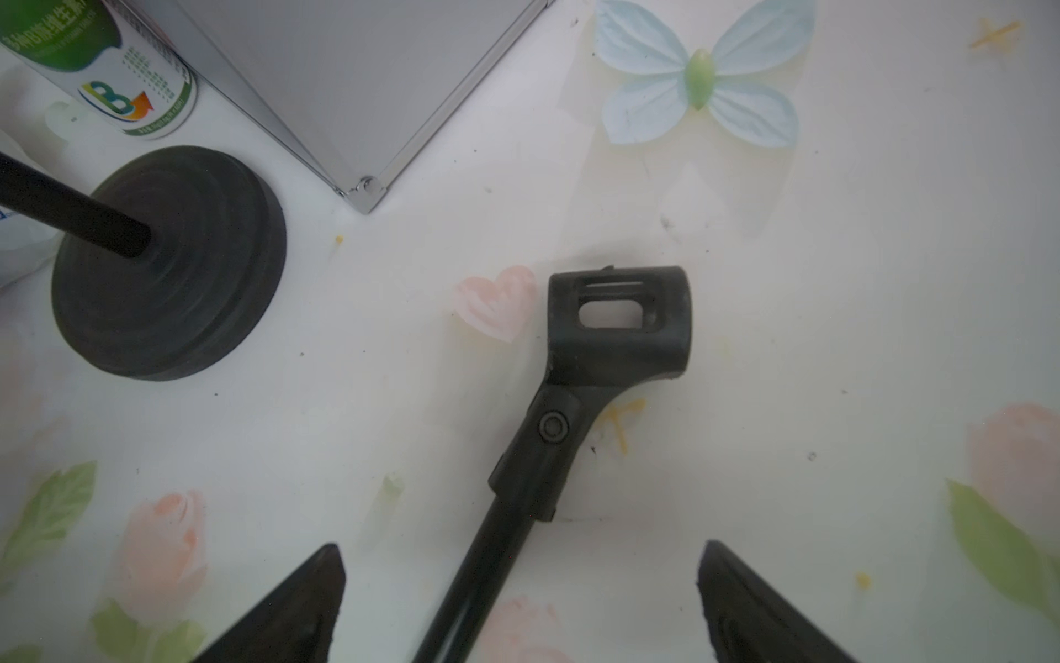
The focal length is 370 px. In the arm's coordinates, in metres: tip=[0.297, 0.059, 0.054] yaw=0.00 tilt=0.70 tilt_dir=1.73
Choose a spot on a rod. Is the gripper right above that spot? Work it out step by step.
Rod: at (476, 580)
Where the gripper would land: (535, 529)
Offset right in the picture: about -0.020 m
Offset up in the picture: about -0.016 m
Picture right, in the arm's axes = (cos(yaw), sin(yaw)) = (cos(0.00), sin(0.00)) = (1.000, 0.000)
Picture up, in the arm's axes = (-sin(yaw), cos(yaw)) = (0.000, 1.000)
Move = offset right * picture right + offset up * picture up = -0.020 * (1.000, 0.000) + (-0.016) * (0.000, 1.000) = (-0.020, -0.016) m
New position = tip + move = (0.297, 0.059) + (-0.020, -0.016) = (0.277, 0.043) m
Length of the move = sqrt((-0.020)^2 + (-0.016)^2) = 0.026 m
Lined up (within 0.02 m)? 0.026 >= 0.02, so no
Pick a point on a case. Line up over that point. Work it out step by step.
Case: at (344, 74)
Where the gripper would land: (535, 529)
Offset right in the picture: about -0.071 m
Offset up in the picture: about 0.155 m
Picture right, in the arm's axes = (cos(yaw), sin(yaw)) = (cos(0.00), sin(0.00)) = (1.000, 0.000)
Picture up, in the arm's axes = (-sin(yaw), cos(yaw)) = (0.000, 1.000)
Move = offset right * picture right + offset up * picture up = -0.071 * (1.000, 0.000) + 0.155 * (0.000, 1.000) = (-0.071, 0.155) m
New position = tip + move = (0.297, 0.059) + (-0.071, 0.155) = (0.226, 0.214) m
Length of the move = sqrt((-0.071)^2 + 0.155^2) = 0.170 m
Lined up to begin with (within 0.02 m)? 0.170 >= 0.02, so no
